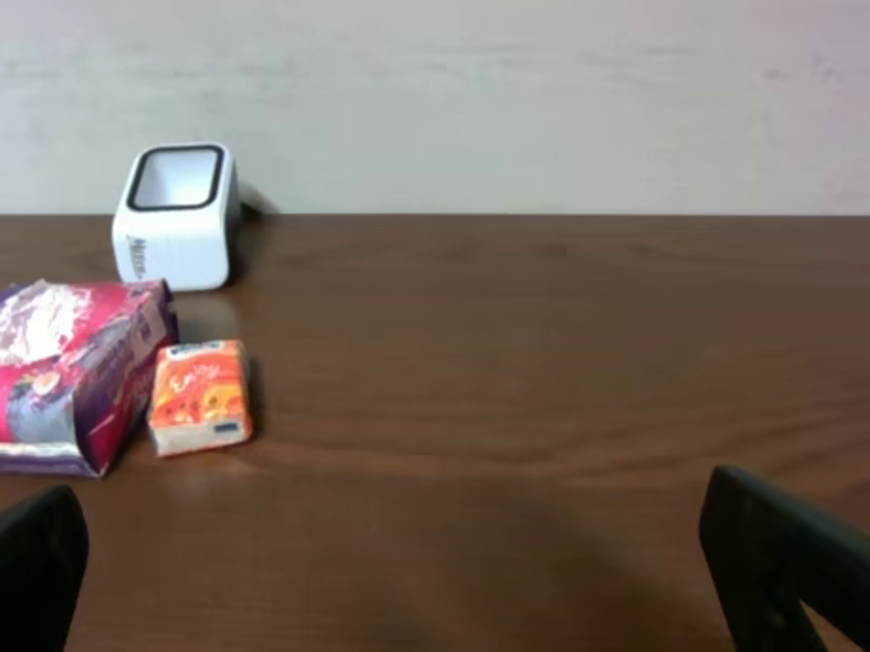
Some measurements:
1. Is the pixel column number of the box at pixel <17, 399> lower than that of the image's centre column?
yes
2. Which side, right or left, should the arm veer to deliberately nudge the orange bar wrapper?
left
